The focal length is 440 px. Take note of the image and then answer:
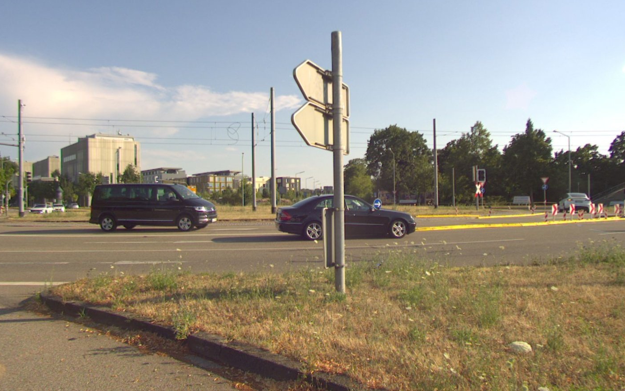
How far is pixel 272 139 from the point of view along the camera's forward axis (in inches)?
1219

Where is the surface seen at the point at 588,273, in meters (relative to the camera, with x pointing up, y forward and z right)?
(-1.16, 6.93, 4.25)

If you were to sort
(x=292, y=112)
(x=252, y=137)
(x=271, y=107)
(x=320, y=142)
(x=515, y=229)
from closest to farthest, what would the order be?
(x=292, y=112), (x=320, y=142), (x=515, y=229), (x=271, y=107), (x=252, y=137)

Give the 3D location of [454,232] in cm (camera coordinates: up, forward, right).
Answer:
(-128, 1588, 504)

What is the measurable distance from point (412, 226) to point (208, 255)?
9.56 metres

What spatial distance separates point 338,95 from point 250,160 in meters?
34.3

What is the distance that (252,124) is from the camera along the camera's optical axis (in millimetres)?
39430

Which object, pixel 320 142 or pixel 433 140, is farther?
pixel 433 140

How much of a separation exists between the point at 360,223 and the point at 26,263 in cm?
918

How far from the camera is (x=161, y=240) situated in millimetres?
14231

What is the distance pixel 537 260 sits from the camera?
335 inches

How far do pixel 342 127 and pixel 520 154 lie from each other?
214 feet

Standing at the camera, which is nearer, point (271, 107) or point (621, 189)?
point (271, 107)

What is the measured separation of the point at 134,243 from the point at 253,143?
88.1 feet

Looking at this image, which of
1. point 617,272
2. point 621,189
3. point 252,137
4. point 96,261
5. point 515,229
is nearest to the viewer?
point 617,272

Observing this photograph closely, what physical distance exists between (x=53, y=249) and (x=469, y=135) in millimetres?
67578

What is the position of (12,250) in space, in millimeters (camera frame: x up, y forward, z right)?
(-1487, 12123, -8326)

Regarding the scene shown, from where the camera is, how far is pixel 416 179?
3049 inches

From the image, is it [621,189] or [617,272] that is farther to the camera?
[621,189]

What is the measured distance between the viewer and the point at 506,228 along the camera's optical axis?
17.5m

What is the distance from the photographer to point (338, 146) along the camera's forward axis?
5736mm

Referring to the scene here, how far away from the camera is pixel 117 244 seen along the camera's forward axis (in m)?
13.2

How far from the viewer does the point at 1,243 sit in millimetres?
14129
